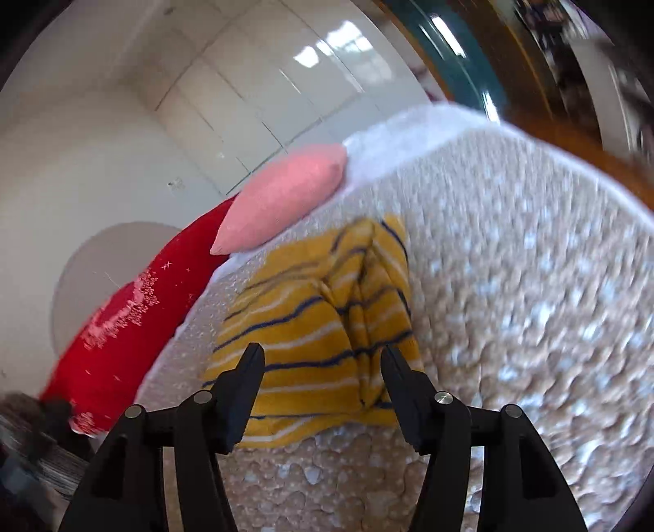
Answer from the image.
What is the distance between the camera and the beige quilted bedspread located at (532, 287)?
0.4 feet
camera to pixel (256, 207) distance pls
1.9 feet
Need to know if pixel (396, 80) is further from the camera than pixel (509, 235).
Yes
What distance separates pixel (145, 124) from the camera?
5.2 feet
